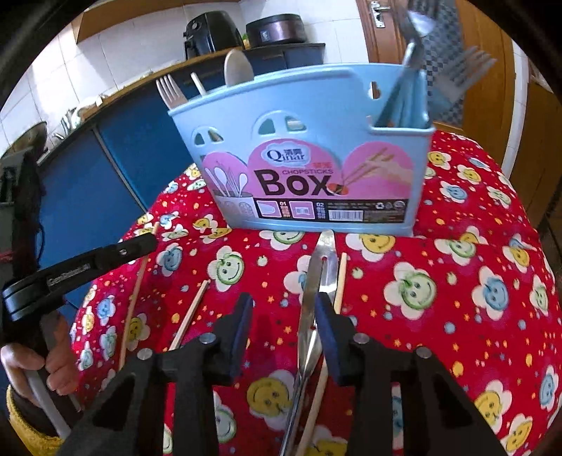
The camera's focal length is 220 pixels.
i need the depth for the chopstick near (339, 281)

147 mm

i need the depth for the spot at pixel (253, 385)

116 mm

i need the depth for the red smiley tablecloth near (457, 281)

117 mm

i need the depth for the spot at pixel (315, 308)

116 mm

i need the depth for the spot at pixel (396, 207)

141 mm

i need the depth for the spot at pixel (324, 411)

96 mm

